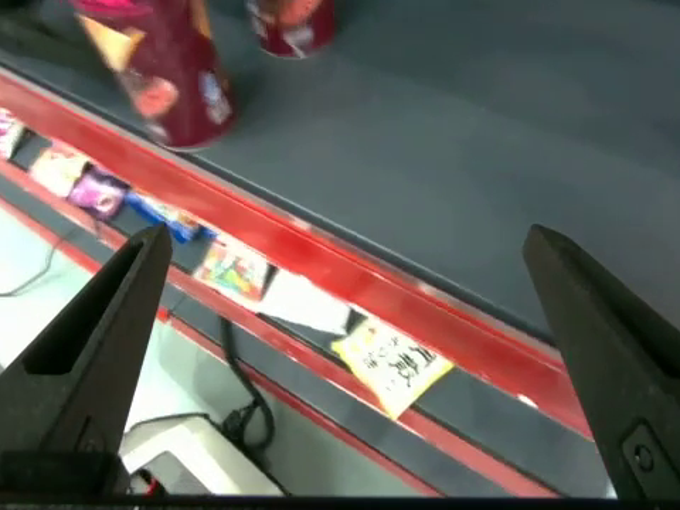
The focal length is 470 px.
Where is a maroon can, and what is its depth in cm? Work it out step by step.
Pixel: (291, 21)
Edges: (254, 29), (333, 29)
Span in pixels = 333 − 254 = 79 px
Real span ≈ 6.0 cm
Distance from the camera = focal length × real span ÷ span in pixels = 470 × 6.0 ÷ 79 = 35.7 cm
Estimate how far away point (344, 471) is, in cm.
105.6
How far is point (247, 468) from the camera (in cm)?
98.7
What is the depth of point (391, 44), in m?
0.35
